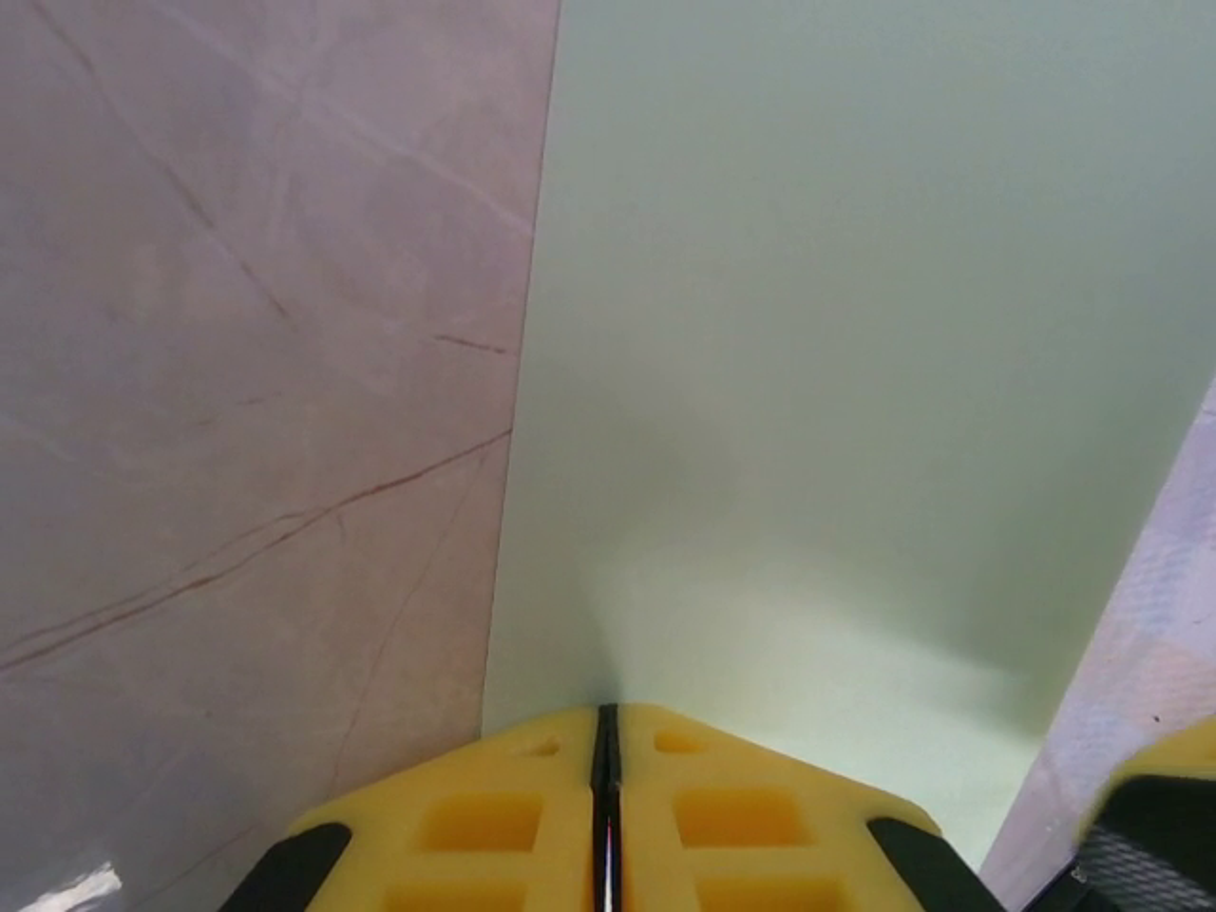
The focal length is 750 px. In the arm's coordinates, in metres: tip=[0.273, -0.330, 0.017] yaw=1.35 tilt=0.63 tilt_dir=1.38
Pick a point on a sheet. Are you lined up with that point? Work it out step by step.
Sheet: at (855, 342)
Spot straight below the gripper: (597, 734)
Gap right in the picture ≈ 0.037 m
Gap up in the picture ≈ 0.045 m
Picture right, in the arm's axes = (cos(yaw), sin(yaw)) = (cos(1.35), sin(1.35)) = (0.219, 0.976)
Picture up, in the arm's axes = (-sin(yaw), cos(yaw)) = (-0.976, 0.219)
Move = gap right × picture right + gap up × picture up = 0.037 × (0.219, 0.976) + 0.045 × (-0.976, 0.219) = (-0.036, 0.046) m
New position = tip + move = (0.273, -0.330) + (-0.036, 0.046) = (0.237, -0.284) m
Distance to move = √((-0.036)² + 0.046²) = 0.058 m
Lined up (within 0.02 m)? 0.058 ≥ 0.02, so no
